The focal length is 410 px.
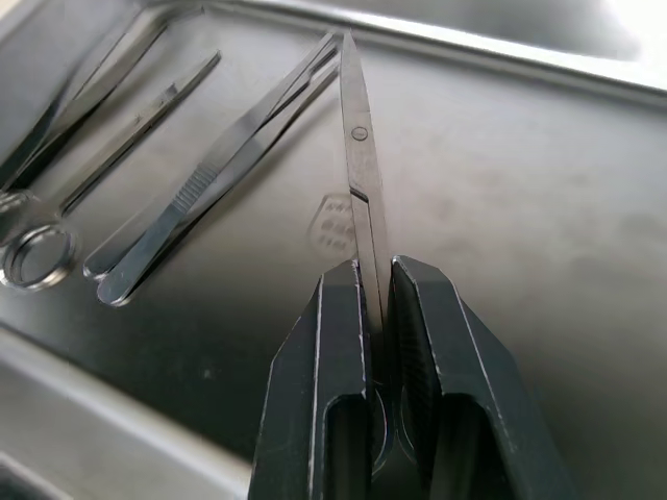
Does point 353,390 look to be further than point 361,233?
No

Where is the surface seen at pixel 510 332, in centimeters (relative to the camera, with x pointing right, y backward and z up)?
(4.1, -9.3, -2.0)

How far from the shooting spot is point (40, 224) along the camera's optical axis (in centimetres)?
12.5

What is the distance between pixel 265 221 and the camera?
116 millimetres

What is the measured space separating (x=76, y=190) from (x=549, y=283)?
0.143m

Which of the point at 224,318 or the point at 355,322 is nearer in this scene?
the point at 355,322

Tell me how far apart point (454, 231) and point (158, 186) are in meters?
0.090

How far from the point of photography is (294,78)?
13.9 cm

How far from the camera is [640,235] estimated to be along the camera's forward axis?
104mm

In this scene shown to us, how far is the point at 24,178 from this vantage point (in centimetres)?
13.5

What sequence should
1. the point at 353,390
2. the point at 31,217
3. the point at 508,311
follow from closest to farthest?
1. the point at 353,390
2. the point at 508,311
3. the point at 31,217

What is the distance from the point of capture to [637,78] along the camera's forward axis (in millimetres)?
122

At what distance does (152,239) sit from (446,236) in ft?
0.270

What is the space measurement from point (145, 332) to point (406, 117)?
0.098m

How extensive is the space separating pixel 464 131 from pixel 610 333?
0.068 m

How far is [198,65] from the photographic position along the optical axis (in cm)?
15.3

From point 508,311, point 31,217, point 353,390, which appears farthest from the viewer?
point 31,217

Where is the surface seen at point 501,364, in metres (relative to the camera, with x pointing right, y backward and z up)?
(0.027, -0.064, -0.018)

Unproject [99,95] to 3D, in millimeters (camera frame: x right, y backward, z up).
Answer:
(-87, -151, 57)

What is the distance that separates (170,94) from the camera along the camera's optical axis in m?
0.148

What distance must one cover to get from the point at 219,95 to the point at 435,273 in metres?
0.105

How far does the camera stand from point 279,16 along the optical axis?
16.7 centimetres

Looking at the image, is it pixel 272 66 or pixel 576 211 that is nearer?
pixel 576 211
